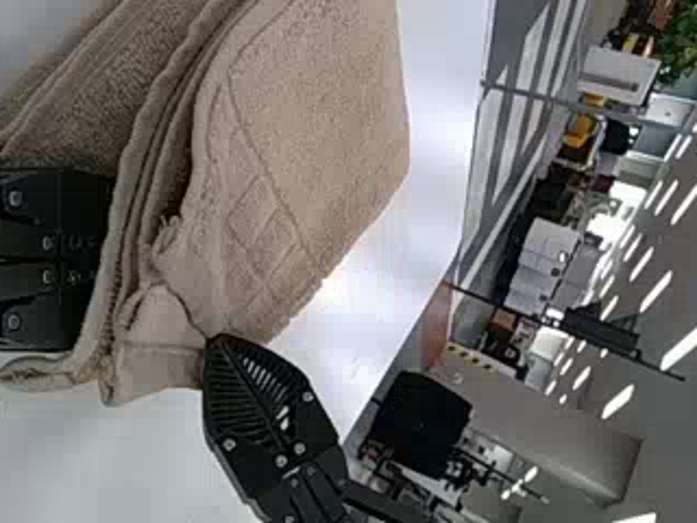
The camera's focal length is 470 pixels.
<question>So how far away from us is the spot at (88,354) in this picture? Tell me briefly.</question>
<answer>The spot at (88,354) appears at a camera distance of 6.0 in.</answer>
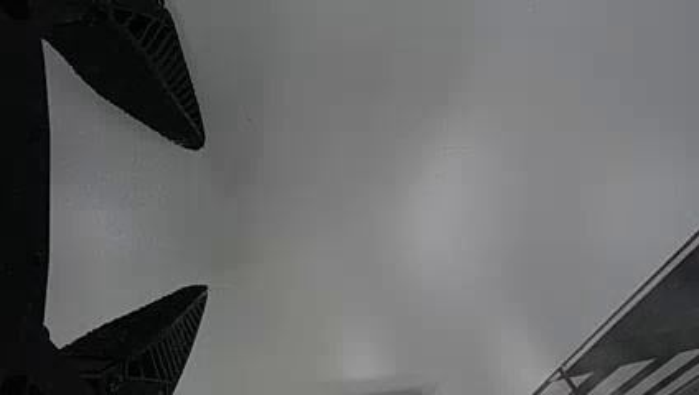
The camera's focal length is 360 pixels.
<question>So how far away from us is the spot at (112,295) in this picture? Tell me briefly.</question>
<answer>The spot at (112,295) appears at a camera distance of 8.1 in.</answer>
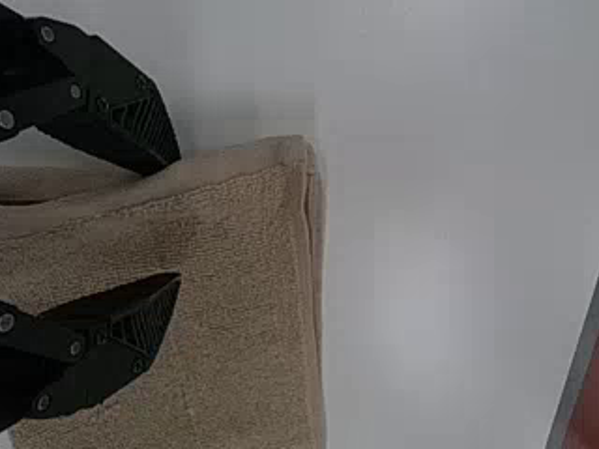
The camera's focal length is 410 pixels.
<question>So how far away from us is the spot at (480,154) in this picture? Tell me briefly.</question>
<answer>The spot at (480,154) appears at a camera distance of 9.9 in.</answer>
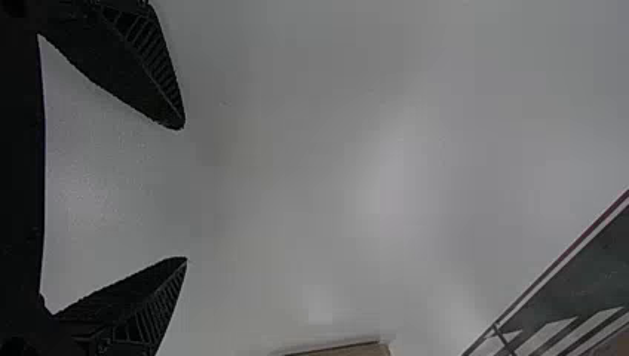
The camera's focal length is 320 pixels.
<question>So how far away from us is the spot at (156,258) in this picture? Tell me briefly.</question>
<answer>The spot at (156,258) appears at a camera distance of 8.6 in.</answer>
